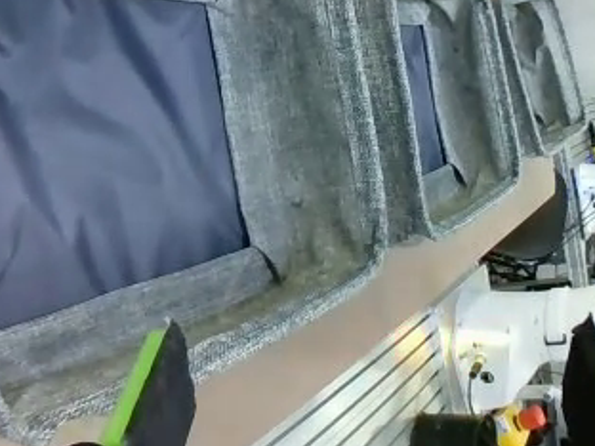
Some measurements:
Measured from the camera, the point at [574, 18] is 340 cm away.
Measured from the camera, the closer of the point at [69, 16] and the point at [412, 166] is the point at [69, 16].
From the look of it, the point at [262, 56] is 45 cm from the camera.
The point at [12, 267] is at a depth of 30 cm.
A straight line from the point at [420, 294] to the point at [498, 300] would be 44 cm long.
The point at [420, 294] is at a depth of 66 cm.
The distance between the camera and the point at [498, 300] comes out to 105 cm.
